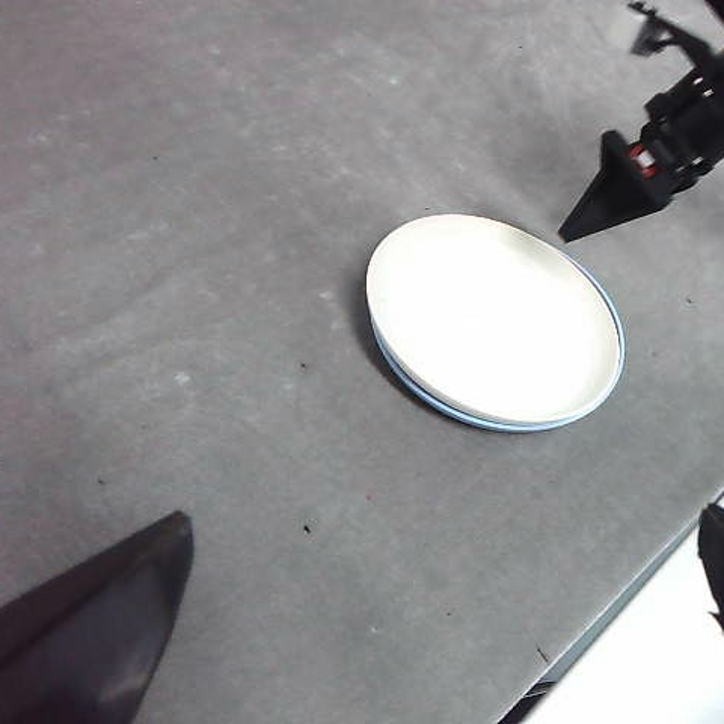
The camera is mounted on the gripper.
If you want to line up with the off-white plate at (493, 320), is it a left or a right move? Answer in a sentence. The lateral correction needed for the off-white plate at (493, 320) is to the right.
How much reach is still needed along the approach axis to get level with the off-white plate at (493, 320)? A rough figure will do. Answer in a sentence. The forward offset of the off-white plate at (493, 320) from the gripper's fingertips along the approach axis is 16 in.
